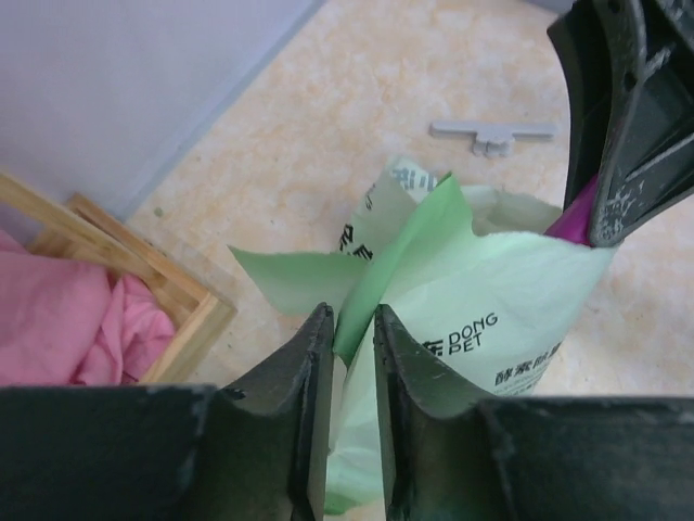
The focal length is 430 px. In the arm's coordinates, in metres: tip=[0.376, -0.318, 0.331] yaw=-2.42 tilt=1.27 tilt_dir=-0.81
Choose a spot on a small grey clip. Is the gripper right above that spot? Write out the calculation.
Small grey clip: pixel (495, 138)
Going straight down, the gripper lands at: (357, 319)
Gap right in the image ≈ 0.128 m
Gap up in the image ≈ 0.295 m
Image right, in the arm's axes = (cos(yaw), sin(yaw)) = (cos(-2.42), sin(-2.42)) = (-0.751, -0.661)
Image up, in the arm's axes = (-sin(yaw), cos(yaw)) = (0.661, -0.751)
Move = gap right × image right + gap up × image up = 0.128 × (-0.751, -0.661) + 0.295 × (0.661, -0.751) = (0.099, -0.306) m
Target = tip + move = (0.376, -0.318) + (0.099, -0.306) = (0.475, -0.624) m
Distance to move = √(0.099² + (-0.306)²) = 0.322 m
Lined up (within 0.02 m)? 0.322 ≥ 0.02, so no
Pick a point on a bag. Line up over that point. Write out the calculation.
Bag: pixel (490, 293)
Going straight down, the gripper lands at: (357, 319)
Gap right in the image ≈ 0.057 m
Gap up in the image ≈ 0.023 m
Image right, in the arm's axes = (cos(yaw), sin(yaw)) = (cos(-2.42), sin(-2.42)) = (-0.751, -0.661)
Image up, in the arm's axes = (-sin(yaw), cos(yaw)) = (0.661, -0.751)
Move = gap right × image right + gap up × image up = 0.057 × (-0.751, -0.661) + 0.023 × (0.661, -0.751) = (-0.028, -0.055) m
Target = tip + move = (0.376, -0.318) + (-0.028, -0.055) = (0.348, -0.373) m
Distance to move = √((-0.028)² + (-0.055)²) = 0.062 m
Lined up before the move (within 0.02 m)? 0.062 ≥ 0.02, so no
